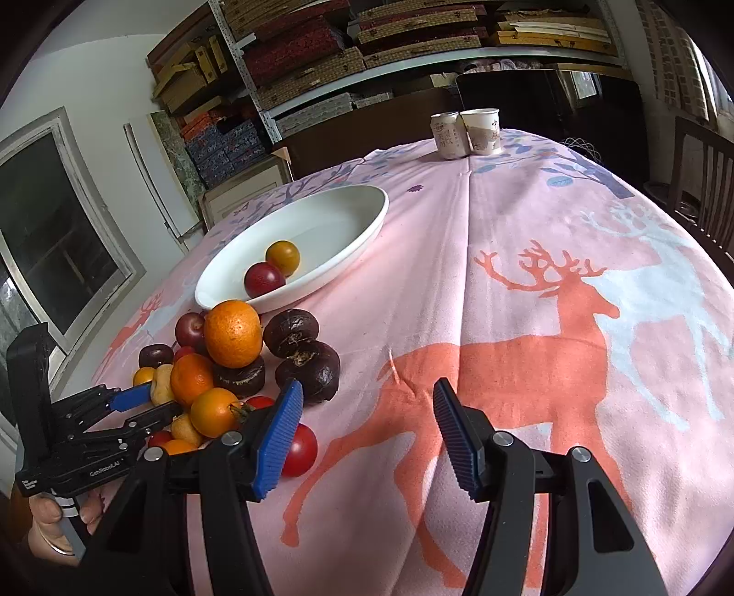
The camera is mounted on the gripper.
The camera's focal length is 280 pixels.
What depth does the camera see the red tomato at (301, 449) at? Report lengths in meters. A rough figure will do. Number only.

0.13

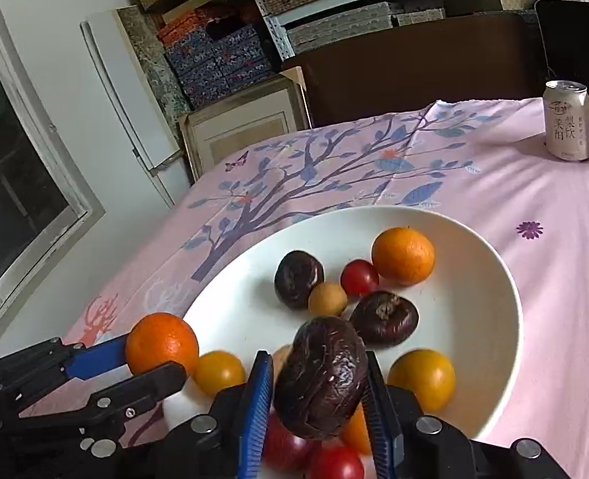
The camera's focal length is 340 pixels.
What depth does the camera see the dark wrinkled fruit at (320, 377) at? Report lengths in meters. A rough figure will do. Number only.

0.09

